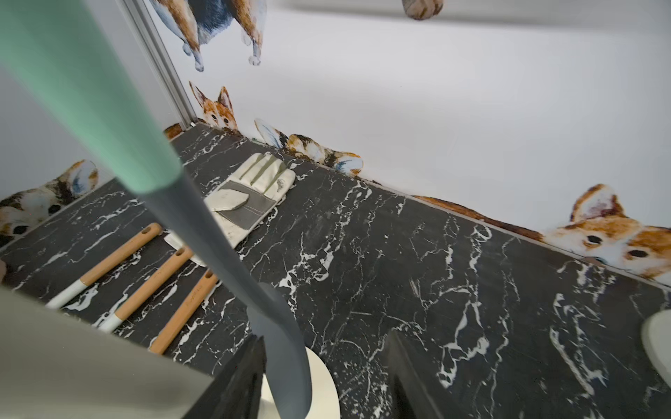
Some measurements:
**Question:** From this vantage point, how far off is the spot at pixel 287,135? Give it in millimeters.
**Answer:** 535 millimeters.

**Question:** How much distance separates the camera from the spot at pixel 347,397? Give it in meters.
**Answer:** 0.257 meters.

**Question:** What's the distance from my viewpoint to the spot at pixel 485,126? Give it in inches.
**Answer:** 12.8 inches.

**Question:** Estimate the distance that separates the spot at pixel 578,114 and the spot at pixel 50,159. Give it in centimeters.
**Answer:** 89.8 centimeters.

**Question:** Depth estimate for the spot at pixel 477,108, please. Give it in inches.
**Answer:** 12.4 inches.

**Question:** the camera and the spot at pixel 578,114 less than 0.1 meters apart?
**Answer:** Nope.

